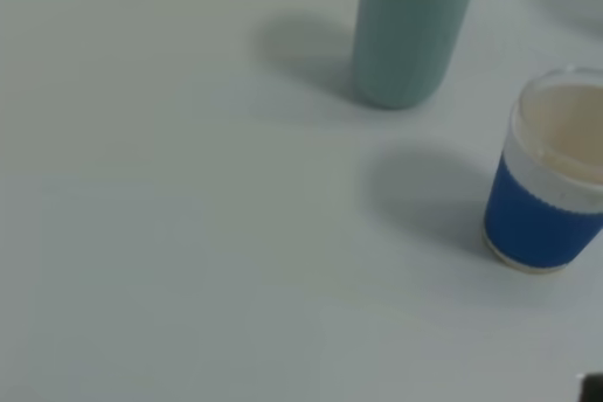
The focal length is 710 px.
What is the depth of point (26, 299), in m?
0.366
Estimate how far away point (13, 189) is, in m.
0.414
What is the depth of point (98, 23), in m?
0.516
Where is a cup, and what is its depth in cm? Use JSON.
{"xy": [547, 173], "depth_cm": 32.6}
